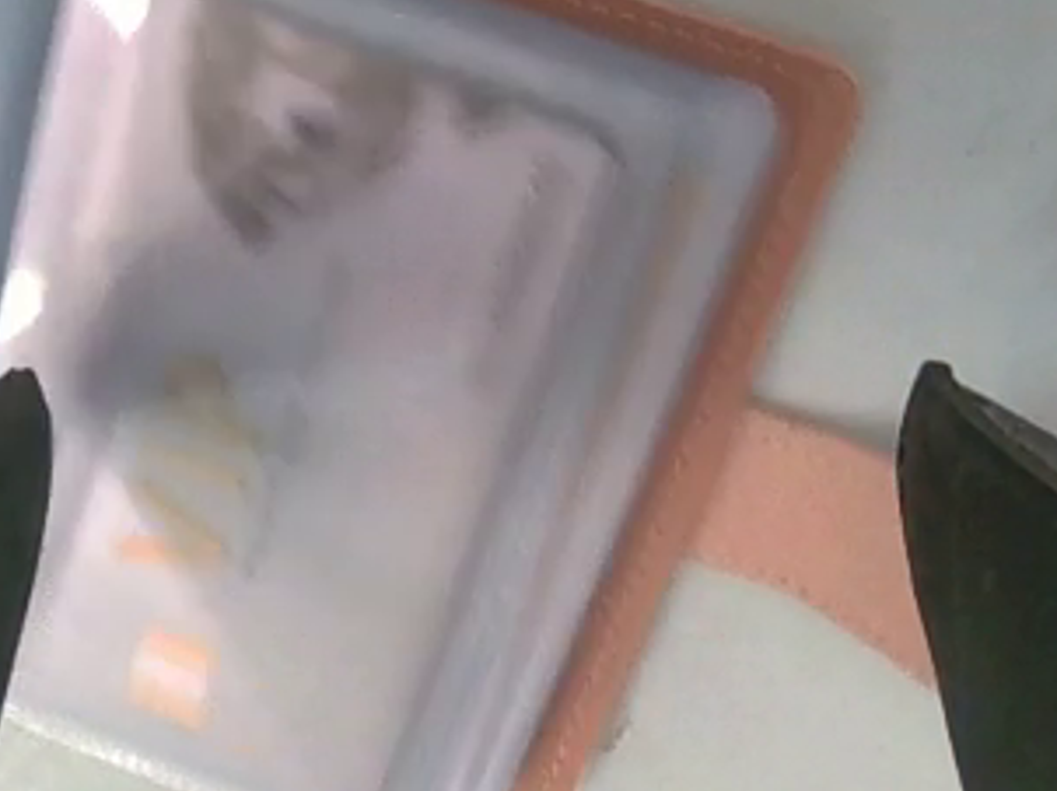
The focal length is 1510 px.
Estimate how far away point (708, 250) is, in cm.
14.8
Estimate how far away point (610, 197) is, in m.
0.146
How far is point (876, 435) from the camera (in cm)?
17.4
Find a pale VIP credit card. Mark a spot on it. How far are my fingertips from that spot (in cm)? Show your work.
Where the fingertips would meet: at (469, 413), depth ≈ 14.9 cm
Pale VIP credit card: at (313, 215), depth ≈ 14.8 cm
Forward = object depth − fingertip depth = 14.8 − 14.9 = -0.1 cm
Right of the fingertips ≈ -1.5 cm
Down from the fingertips ≈ -2.0 cm
Total distance = √(forward² + right² + down²) = √((-0.1)² + (-1.5)² + (-2.0)²) = 2.5 cm
